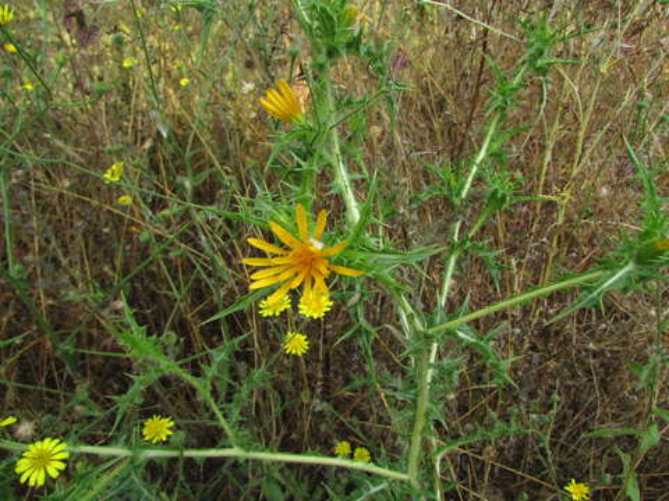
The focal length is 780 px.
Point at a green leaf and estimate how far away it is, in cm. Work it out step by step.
Location: (600, 290)
Edges: (548, 323), (634, 266)
Apparent size = sqrt((634 - 548)^2 + (323 - 266)^2) = 103 px
Real size ≈ 3.7 cm
Distance from the camera = focal length * real size / apparent size = 780 * 3.7 / 103 = 28.0 cm
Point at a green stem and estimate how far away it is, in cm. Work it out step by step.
Location: (446, 287)
Edges: (413, 483), (521, 70)
Apparent size = sqrt((521 - 413)^2 + (483 - 70)^2) = 427 px
Real size ≈ 17.3 cm
Distance from the camera = focal length * real size / apparent size = 780 * 17.3 / 427 = 31.6 cm
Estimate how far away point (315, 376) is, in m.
0.425
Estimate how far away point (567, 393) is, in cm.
42.8
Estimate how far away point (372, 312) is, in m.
0.422
